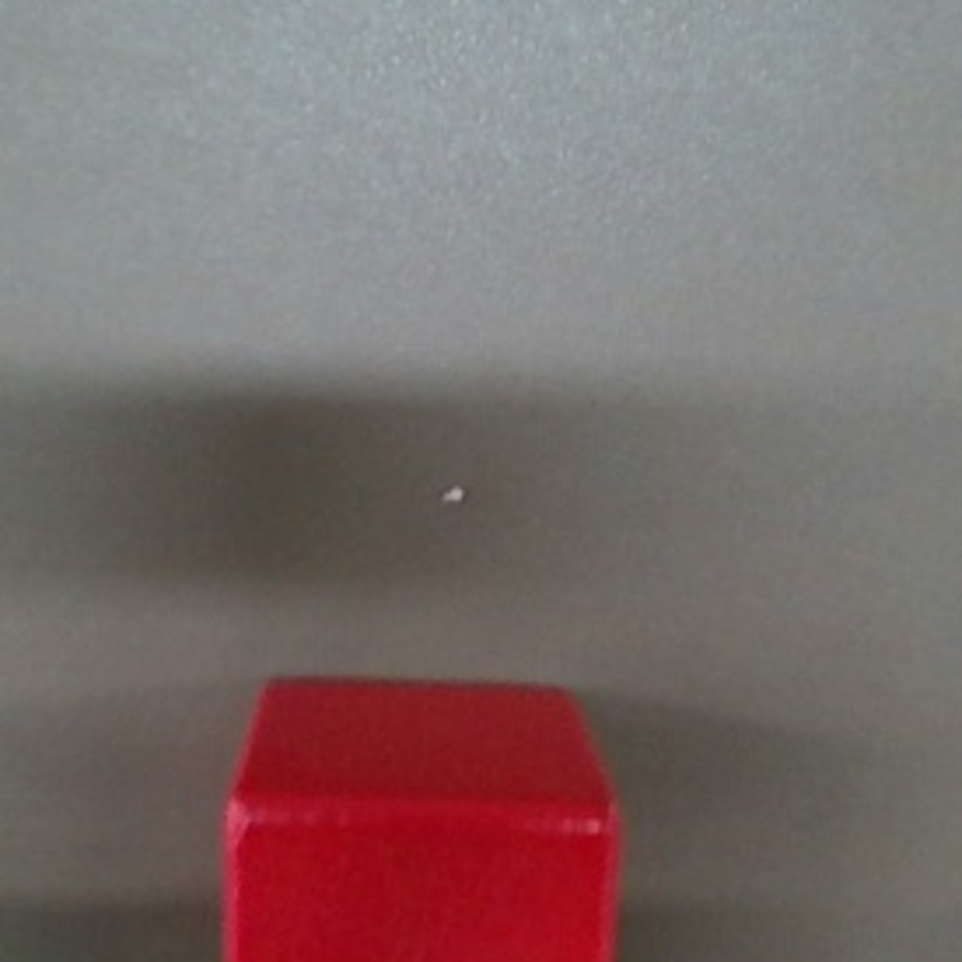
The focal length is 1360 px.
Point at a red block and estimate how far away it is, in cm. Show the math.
Pixel: (421, 830)
Endpoints: (224, 904), (612, 912)
Span in the image = sqrt((612 - 224)^2 + (912 - 904)^2) = 388 px
Physical span: about 4.9 cm
Depth = focal length * physical span / span in the image = 1360 * 4.9 / 388 = 17.2 cm
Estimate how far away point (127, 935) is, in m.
0.221
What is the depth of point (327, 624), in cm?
20.8
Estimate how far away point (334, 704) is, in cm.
20.0
